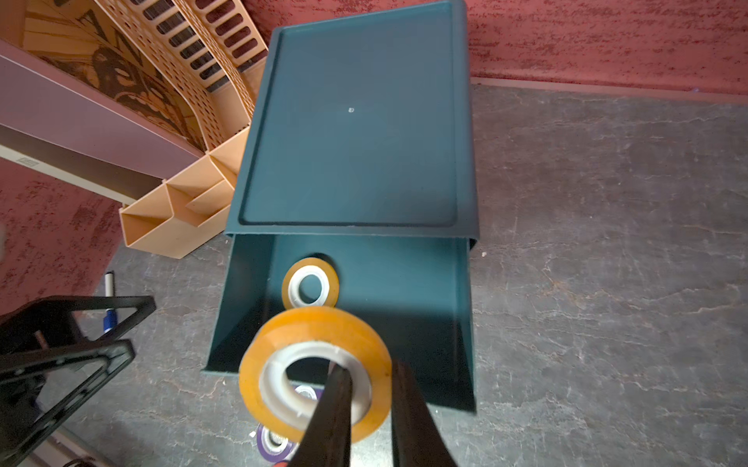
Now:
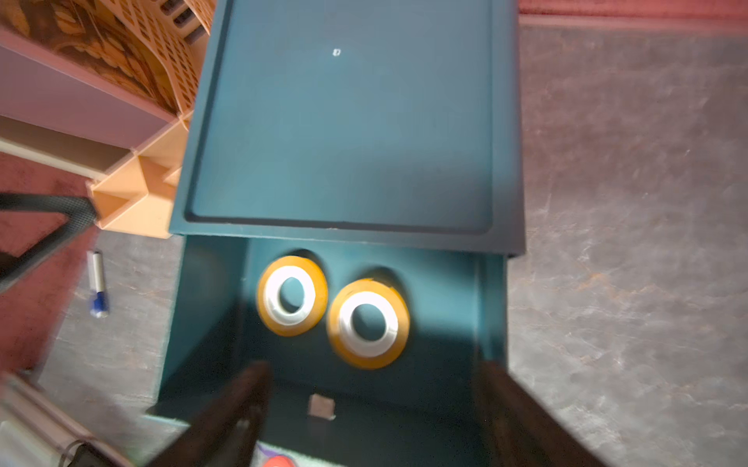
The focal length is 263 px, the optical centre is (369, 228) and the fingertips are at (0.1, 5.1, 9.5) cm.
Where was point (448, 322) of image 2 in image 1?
[434, 306]
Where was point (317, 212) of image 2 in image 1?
[336, 216]
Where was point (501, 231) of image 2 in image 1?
[463, 224]
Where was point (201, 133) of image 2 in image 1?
[252, 162]
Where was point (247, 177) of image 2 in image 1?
[286, 193]
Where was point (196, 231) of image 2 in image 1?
[247, 231]
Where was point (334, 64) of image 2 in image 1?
[346, 116]
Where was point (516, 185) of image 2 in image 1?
[471, 193]
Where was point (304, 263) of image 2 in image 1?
[321, 263]
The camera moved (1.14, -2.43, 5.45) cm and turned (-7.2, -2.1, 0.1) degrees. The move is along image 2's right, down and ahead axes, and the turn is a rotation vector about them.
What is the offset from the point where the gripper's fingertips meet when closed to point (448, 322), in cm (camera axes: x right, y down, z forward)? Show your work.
Same point in image 1: (434, 306)
Lens distortion: small
Corrected for the turn = (434, 306) rotated by (7.2, 2.1, -0.1) degrees = (442, 272)
Shift in y = 272 - 322 = -50 px
Pixels from centre = 272 - 228 = 44 px
Depth = (focal length * move down - pixels from centre * move ahead) / shift = (263 * (-2.43) - 44 * 5.45) / (-50) = (-639.09 - 239.8) / (-50) = -878.89 / (-50) = 17.6 cm
Right of the camera: about 5.3 cm
Down from the camera: about 5.9 cm
Offset = (right, down, depth) - fingertips = (5.3, 5.9, 17.6) - (0.1, 5.1, 9.5) = (5.2, 0.8, 8.1) cm
Between the fingers? no
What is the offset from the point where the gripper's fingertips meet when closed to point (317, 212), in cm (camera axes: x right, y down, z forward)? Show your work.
Same point in image 1: (336, 216)
Lens distortion: small
Corrected for the turn = (336, 216) rotated by (7.2, 2.1, -0.1) degrees = (345, 183)
Shift in y = 183 - 212 = -29 px
Pixels from centre = 183 - 228 = -45 px
Depth = (focal length * move down - pixels from centre * move ahead) / shift = (263 * (-2.43) - (-45) * 5.45) / (-29) = (-639.09 - (-245.25)) / (-29) = -393.84 / (-29) = 13.6 cm
Right of the camera = (x - centre x) * depth / focal length = (317 - 369) * 13.6 / 263 = -2.7 cm
Down from the camera = (y - centre y) * depth / focal length = (212 - 228) * 13.6 / 263 = -0.8 cm
Offset = (right, down, depth) - fingertips = (-2.7, -0.8, 13.6) - (0.1, 5.1, 9.5) = (-2.8, -5.9, 4.1) cm
Between the fingers? no
